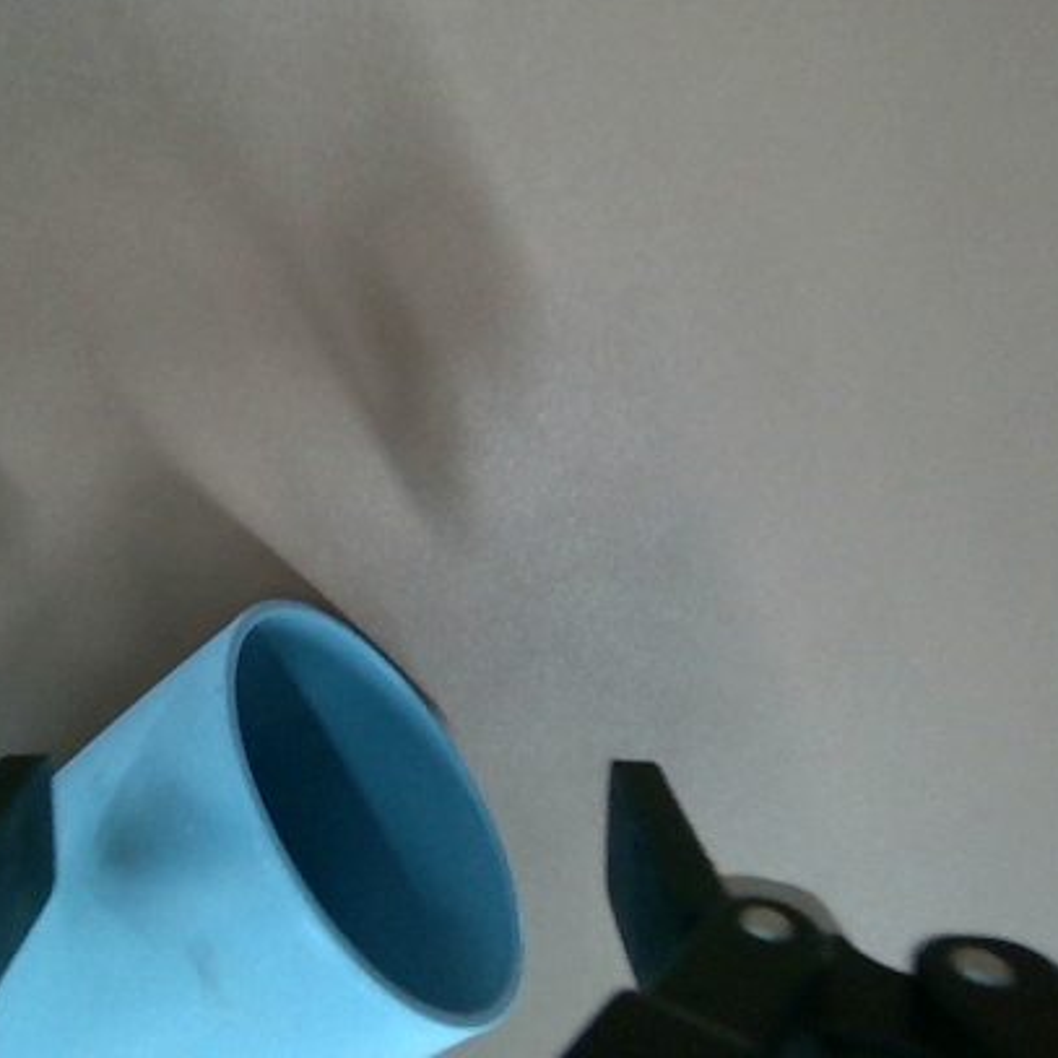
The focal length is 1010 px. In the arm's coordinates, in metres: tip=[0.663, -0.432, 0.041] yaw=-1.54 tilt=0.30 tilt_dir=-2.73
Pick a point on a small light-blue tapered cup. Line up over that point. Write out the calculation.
Small light-blue tapered cup: pixel (284, 877)
Going straight down, the gripper lands at: (329, 826)
Error right in the picture ≈ -0.008 m
Error up in the picture ≈ 0.010 m (as if seen from straight overhead; perspective puts the point's pixel below the landing spot)
Picture right, in the arm's axes = (cos(yaw), sin(yaw)) = (cos(-1.54), sin(-1.54)) = (0.031, -1.000)
Picture up, in the arm's axes = (-sin(yaw), cos(yaw)) = (1.000, 0.031)
Move = error right × picture right + error up × picture up = -0.008 × (0.031, -1.000) + 0.010 × (1.000, 0.031) = (0.010, 0.008) m
New position = tip + move = (0.663, -0.432) + (0.010, 0.008) = (0.673, -0.424) m
Length of the move = √(0.010² + 0.008²) = 0.013 m
Lined up before the move (within 0.02 m)? 0.013 < 0.02, so yes
